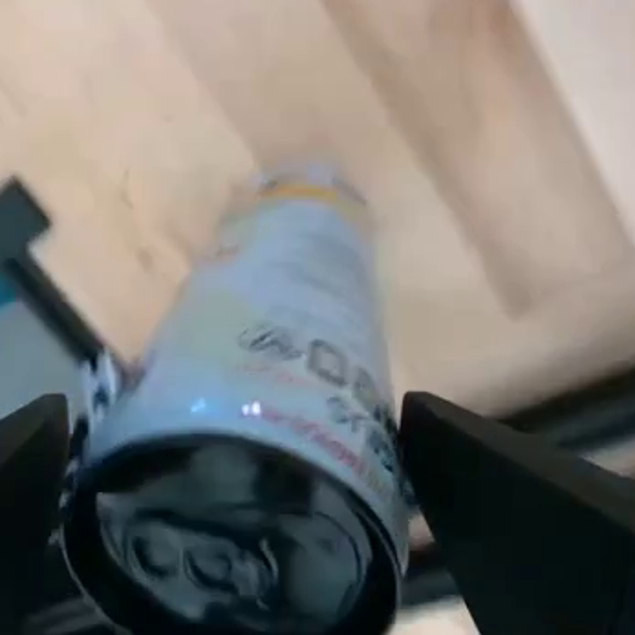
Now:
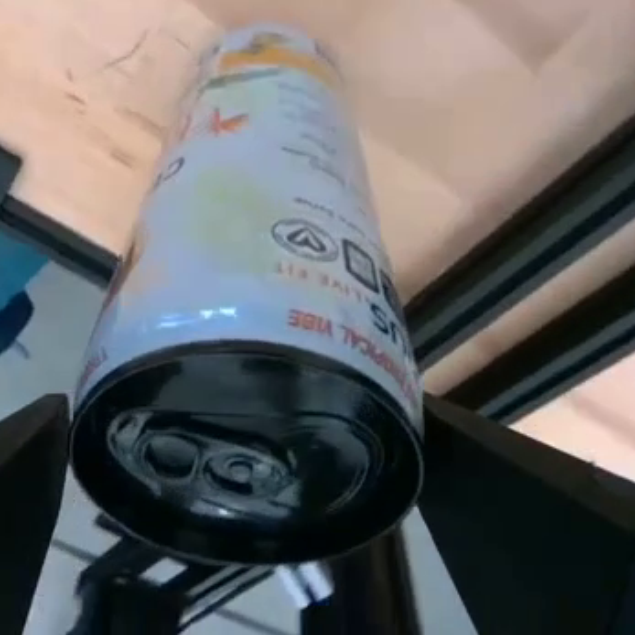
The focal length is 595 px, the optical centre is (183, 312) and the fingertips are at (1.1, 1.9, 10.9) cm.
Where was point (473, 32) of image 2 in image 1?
[466, 263]
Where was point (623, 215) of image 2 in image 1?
[569, 454]
